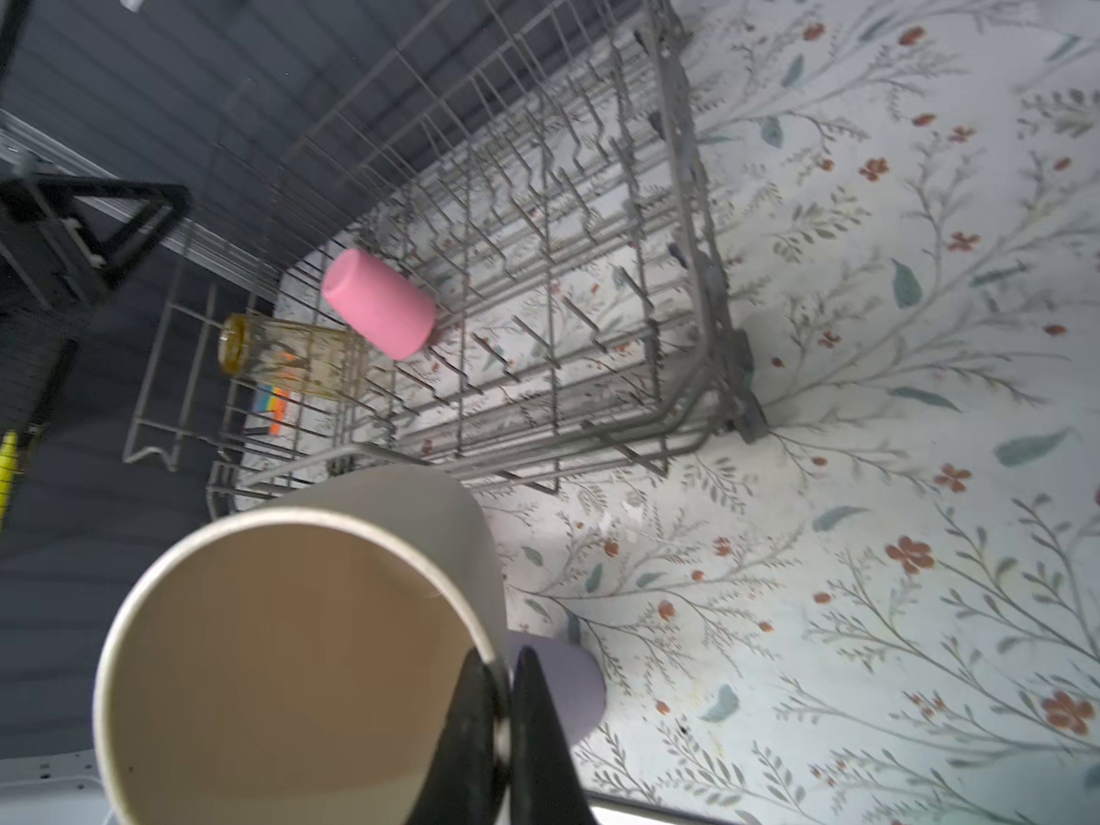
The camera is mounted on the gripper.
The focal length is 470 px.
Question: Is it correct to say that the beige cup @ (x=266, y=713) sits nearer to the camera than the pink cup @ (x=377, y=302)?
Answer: Yes

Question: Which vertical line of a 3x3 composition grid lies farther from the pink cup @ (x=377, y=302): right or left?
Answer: Right

